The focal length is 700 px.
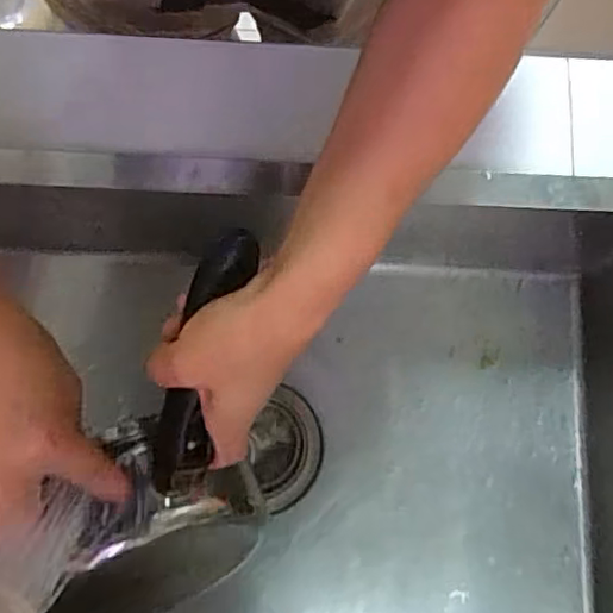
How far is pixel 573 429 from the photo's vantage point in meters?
0.636

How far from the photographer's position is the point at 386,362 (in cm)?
65.6

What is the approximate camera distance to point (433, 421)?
648mm

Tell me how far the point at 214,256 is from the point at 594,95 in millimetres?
288

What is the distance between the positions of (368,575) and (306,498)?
3.10 inches

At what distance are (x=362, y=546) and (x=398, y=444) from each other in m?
0.087

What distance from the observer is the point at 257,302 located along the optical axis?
1.107ft

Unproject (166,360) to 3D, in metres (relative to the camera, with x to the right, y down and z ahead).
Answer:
(-0.070, 0.024, 0.370)

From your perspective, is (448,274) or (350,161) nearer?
(350,161)

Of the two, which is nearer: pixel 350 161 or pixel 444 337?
pixel 350 161

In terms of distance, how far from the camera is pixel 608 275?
596mm

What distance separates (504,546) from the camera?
63.7 cm

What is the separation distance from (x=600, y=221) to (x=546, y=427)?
0.611ft

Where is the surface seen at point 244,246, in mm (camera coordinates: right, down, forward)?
(-30, -31, 349)

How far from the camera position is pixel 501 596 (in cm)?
63.2

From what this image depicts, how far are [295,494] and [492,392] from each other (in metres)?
0.194

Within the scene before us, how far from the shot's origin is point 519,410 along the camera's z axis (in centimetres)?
64.2

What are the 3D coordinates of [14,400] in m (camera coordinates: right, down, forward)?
(-0.141, 0.042, 0.361)

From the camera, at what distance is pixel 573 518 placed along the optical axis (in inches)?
25.01

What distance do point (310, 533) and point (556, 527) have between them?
0.210 metres

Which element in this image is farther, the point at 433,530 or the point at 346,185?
the point at 433,530
